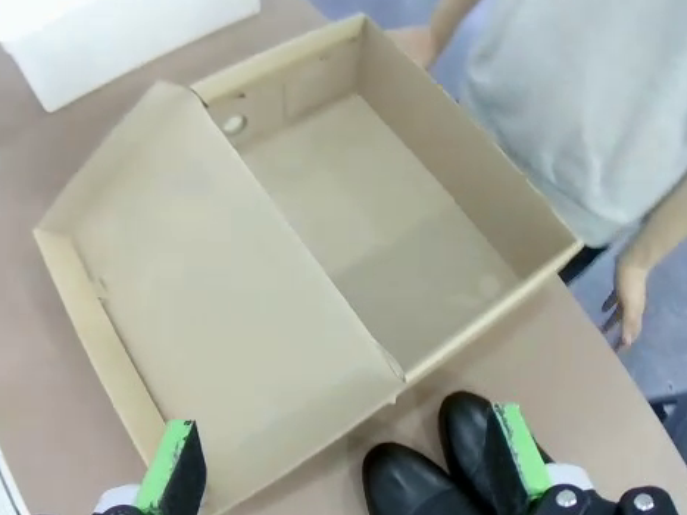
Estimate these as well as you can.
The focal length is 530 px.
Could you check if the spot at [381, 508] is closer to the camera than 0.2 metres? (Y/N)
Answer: N
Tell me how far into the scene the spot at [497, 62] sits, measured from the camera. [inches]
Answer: About 24.9 inches
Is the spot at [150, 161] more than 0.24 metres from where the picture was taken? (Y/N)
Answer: Y
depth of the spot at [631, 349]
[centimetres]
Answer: About 145.6 centimetres
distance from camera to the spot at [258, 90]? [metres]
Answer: About 0.529 metres
